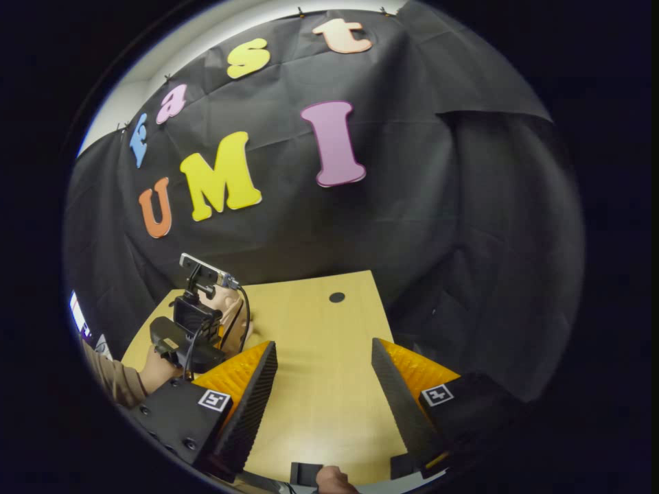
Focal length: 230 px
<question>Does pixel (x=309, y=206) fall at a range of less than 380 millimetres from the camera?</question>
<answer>No.</answer>
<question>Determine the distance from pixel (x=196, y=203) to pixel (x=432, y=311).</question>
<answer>The distance is about 1207 millimetres.</answer>
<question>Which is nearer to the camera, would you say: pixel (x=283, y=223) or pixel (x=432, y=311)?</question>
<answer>Going with pixel (x=283, y=223).</answer>
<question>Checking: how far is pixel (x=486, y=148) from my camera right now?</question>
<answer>That's 556 millimetres.</answer>
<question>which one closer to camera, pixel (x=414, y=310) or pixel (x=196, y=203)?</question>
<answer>Pixel (x=196, y=203) is the nearer one.</answer>
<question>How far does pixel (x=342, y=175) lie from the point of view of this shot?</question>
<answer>The depth is 731 millimetres.</answer>
